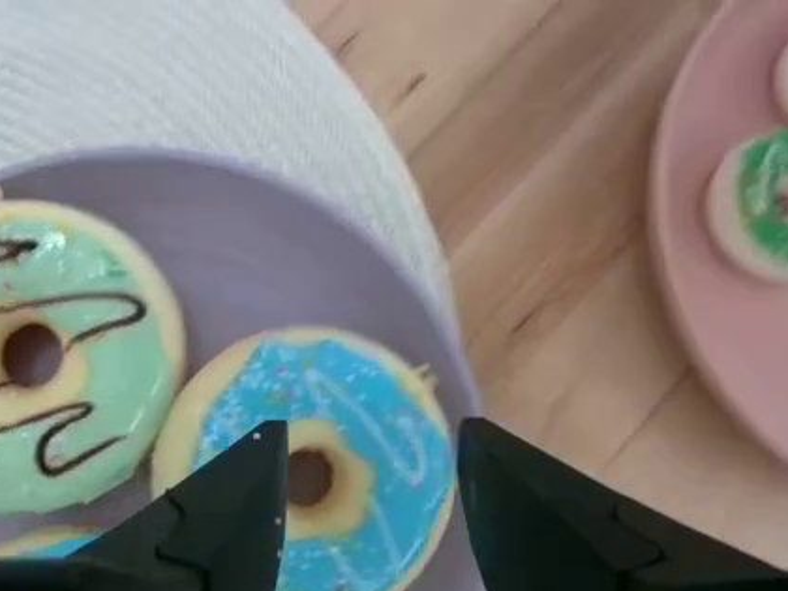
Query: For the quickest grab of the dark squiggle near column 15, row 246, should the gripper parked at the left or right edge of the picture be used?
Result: left
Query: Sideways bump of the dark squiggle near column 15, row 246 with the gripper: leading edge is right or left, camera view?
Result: left
